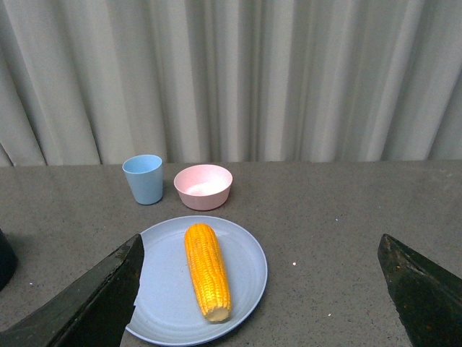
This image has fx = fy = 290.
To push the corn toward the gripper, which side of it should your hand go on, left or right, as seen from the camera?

Left.

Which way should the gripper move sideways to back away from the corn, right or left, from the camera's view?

Right.

